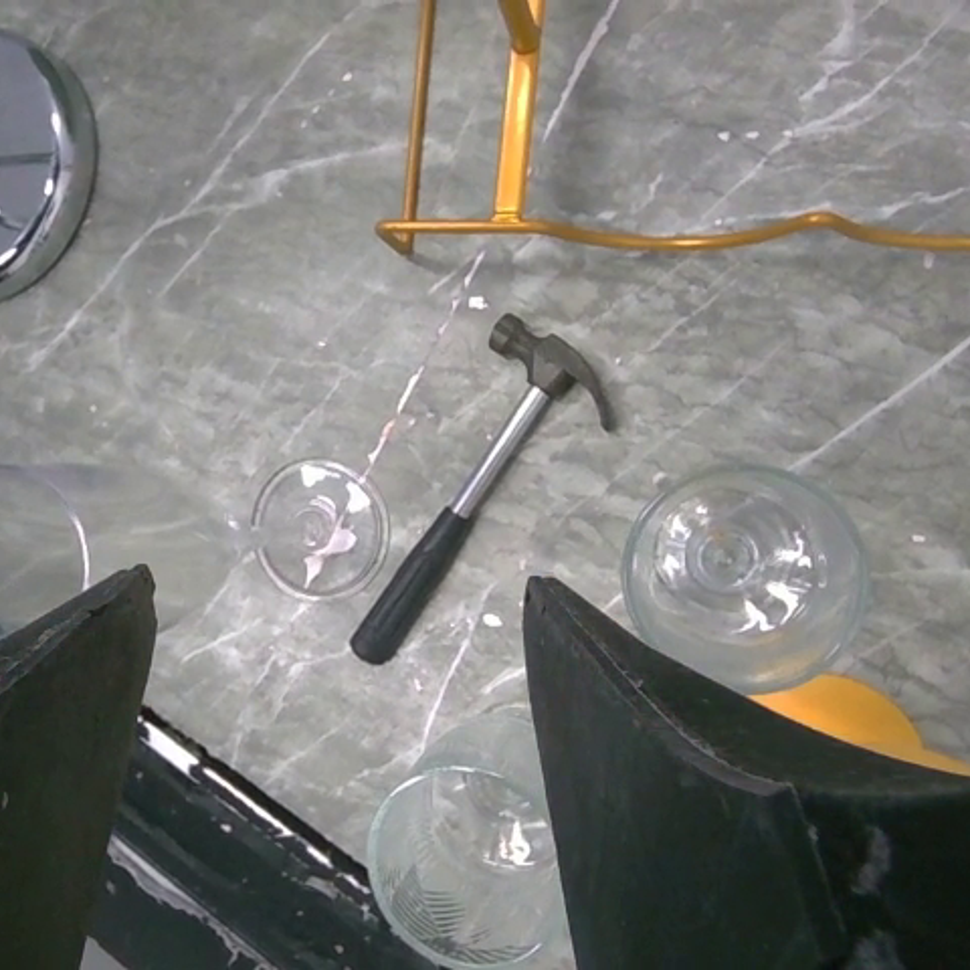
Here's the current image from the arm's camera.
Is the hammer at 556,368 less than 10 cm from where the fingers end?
No
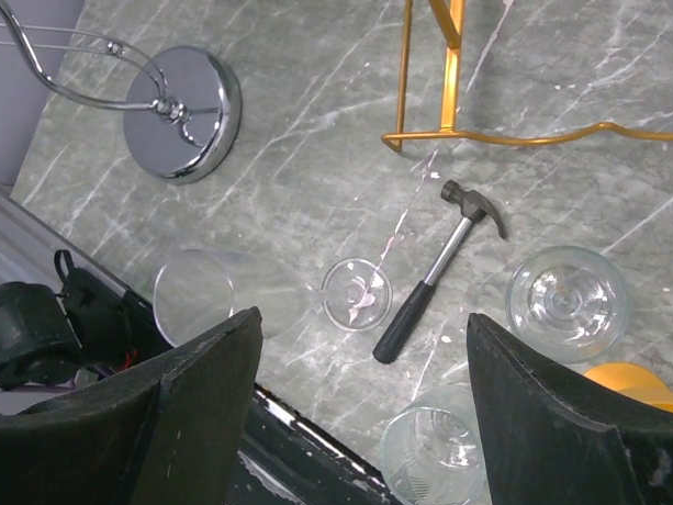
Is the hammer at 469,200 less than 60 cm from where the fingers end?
Yes
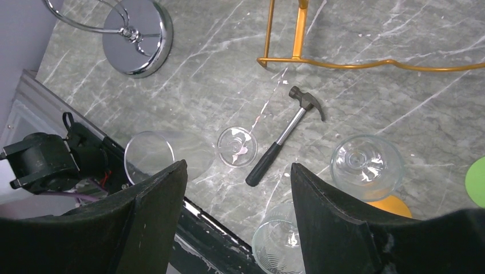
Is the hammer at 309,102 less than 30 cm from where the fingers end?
Yes
